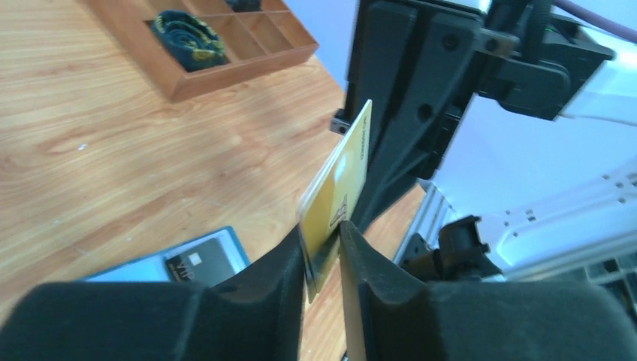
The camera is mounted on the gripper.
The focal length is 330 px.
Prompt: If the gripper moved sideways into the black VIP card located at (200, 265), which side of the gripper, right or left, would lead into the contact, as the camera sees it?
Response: left

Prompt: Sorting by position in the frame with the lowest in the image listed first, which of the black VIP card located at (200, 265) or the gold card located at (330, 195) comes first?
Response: the black VIP card

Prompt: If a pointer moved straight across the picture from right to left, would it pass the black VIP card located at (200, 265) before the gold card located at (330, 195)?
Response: no

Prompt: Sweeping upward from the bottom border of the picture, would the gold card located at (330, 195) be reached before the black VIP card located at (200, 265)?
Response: no

